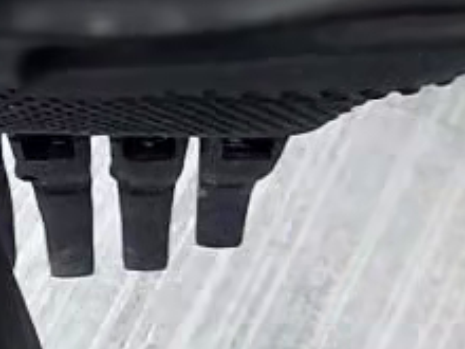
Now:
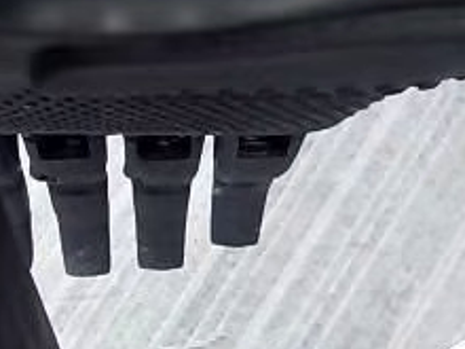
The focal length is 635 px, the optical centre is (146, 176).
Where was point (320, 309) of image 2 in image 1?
[245, 311]
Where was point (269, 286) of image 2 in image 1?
[194, 293]
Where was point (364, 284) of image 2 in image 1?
[283, 282]
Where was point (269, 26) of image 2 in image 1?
on the gripper
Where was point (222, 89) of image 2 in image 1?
on the gripper
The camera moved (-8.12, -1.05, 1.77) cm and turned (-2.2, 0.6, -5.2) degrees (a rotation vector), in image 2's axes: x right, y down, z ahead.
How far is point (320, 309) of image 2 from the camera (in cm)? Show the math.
Match in image 1: (245, 311)
Lens distortion: small
With the camera's turn undone = (245, 311) rotated by (2.2, -0.6, 5.2) degrees = (226, 294)
Parallax in x = 226 - 320 = -94 px
Pixels from centre = 226 - 146 = 80 px
Depth = (focal length · move right - pixels from centre · move ahead) / parallax = (635 · (-8.12) - 80 · 1.77) / (-94) = (-5156.2 - 141.6) / (-94) = -5297.8 / (-94) = 56.4 cm
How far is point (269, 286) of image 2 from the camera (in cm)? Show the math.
Match in image 1: (194, 293)
Lens distortion: small
With the camera's turn undone = (194, 293) rotated by (2.2, -0.6, 5.2) degrees = (177, 271)
Parallax in x = 177 - 269 = -92 px
Pixels from centre = 177 - 146 = 31 px
Depth = (focal length · move right - pixels from centre · move ahead) / parallax = (635 · (-8.12) - 31 · 1.77) / (-92) = (-5156.2 - 54.87) / (-92) = -5211.07 / (-92) = 56.6 cm
